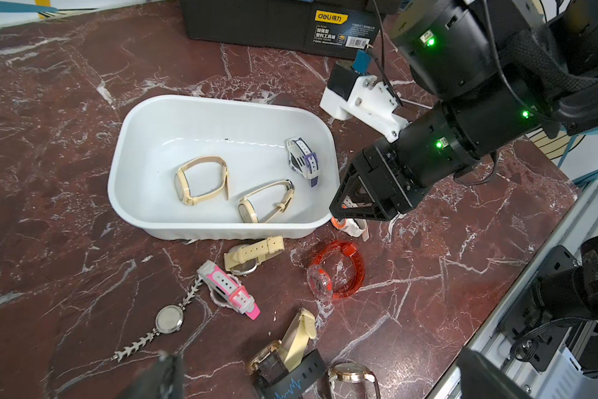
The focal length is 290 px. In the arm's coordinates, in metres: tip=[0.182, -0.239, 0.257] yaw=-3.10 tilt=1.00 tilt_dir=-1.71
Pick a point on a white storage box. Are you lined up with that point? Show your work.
White storage box: pixel (123, 146)
Where the gripper would land if lowered vertically: (262, 368)
Offset right in the picture ≈ -0.172 m
Offset up in the picture ≈ 0.201 m
Picture right, in the arm's axes = (cos(yaw), sin(yaw)) = (cos(-3.10), sin(-3.10)) = (-0.999, -0.042)
Picture up, in the arm's axes = (-sin(yaw), cos(yaw)) = (0.042, -0.999)
Move = offset right × picture right + offset up × picture up = -0.172 × (-0.999, -0.042) + 0.201 × (0.042, -0.999) = (0.180, -0.194) m
Target = tip + move = (0.182, -0.239) + (0.180, -0.194) = (0.362, -0.433) m
Length of the move = √(0.180² + (-0.194)²) = 0.265 m
Lined up (within 0.02 m)? 0.265 ≥ 0.02, so no
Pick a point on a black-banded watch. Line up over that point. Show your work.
Black-banded watch: pixel (287, 383)
Where the gripper would land if lowered vertically: (262, 368)
Offset right in the picture ≈ 0.023 m
Offset up in the picture ≈ -0.011 m
Picture right, in the arm's axes = (cos(yaw), sin(yaw)) = (cos(-3.10), sin(-3.10)) = (-0.999, -0.042)
Picture up, in the arm's axes = (-sin(yaw), cos(yaw)) = (0.042, -0.999)
Move = offset right × picture right + offset up × picture up = 0.023 × (-0.999, -0.042) + (-0.011) × (0.042, -0.999) = (-0.023, 0.010) m
Target = tip + move = (0.182, -0.239) + (-0.023, 0.010) = (0.159, -0.229) m
Length of the move = √((-0.023)² + 0.010²) = 0.025 m
Lined up already (within 0.02 m)? 0.025 ≥ 0.02, so no
